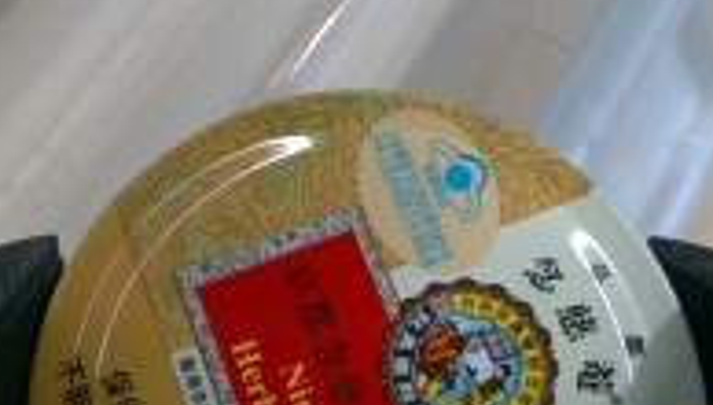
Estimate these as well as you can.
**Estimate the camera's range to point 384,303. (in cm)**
7.7

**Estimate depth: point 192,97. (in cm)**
25.9

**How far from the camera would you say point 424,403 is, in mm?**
75

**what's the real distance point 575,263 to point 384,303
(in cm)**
1.9

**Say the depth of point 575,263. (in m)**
0.080

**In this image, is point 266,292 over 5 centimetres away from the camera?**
Yes

